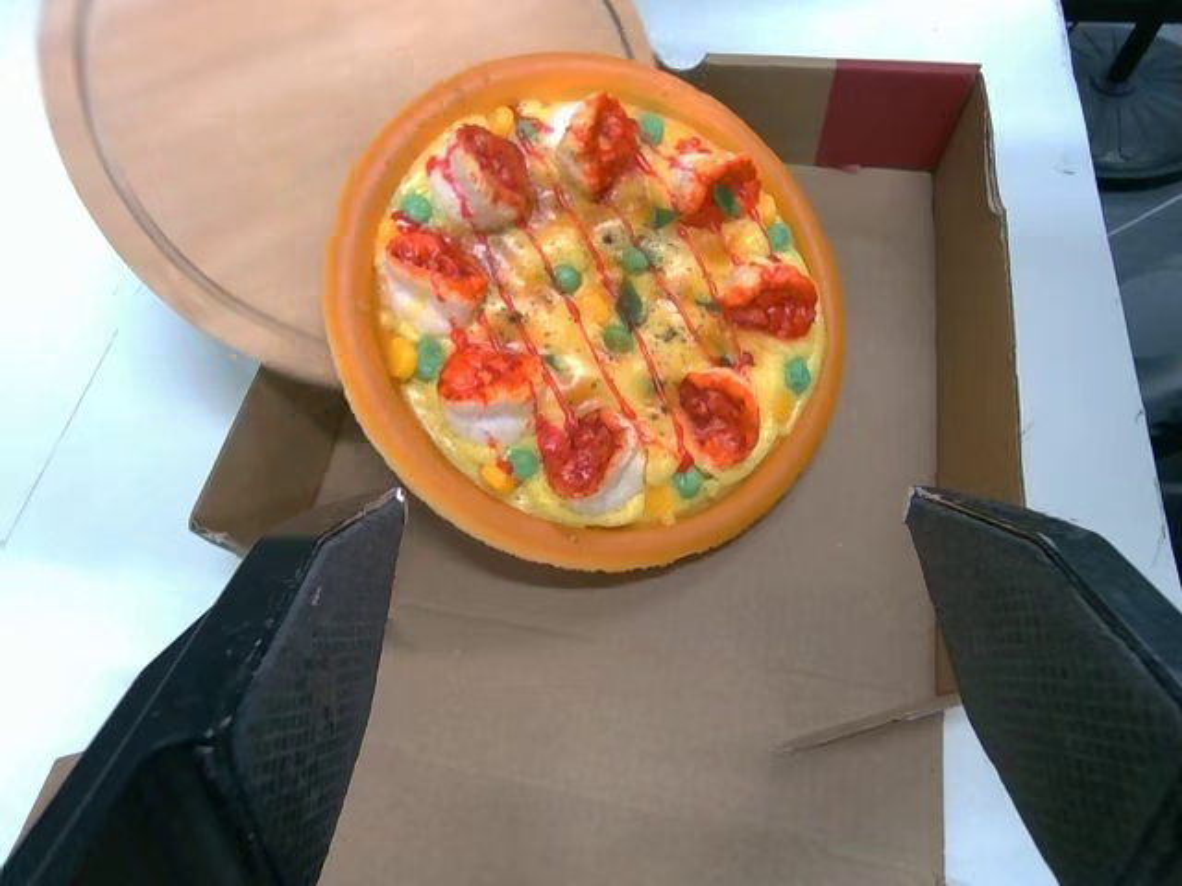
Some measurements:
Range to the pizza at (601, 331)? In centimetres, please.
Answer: 22.9
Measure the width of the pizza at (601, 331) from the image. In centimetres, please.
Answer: 14.0
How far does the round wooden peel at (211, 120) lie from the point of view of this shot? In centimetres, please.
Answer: 23.2
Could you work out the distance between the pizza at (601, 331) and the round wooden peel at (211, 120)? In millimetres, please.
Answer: 143
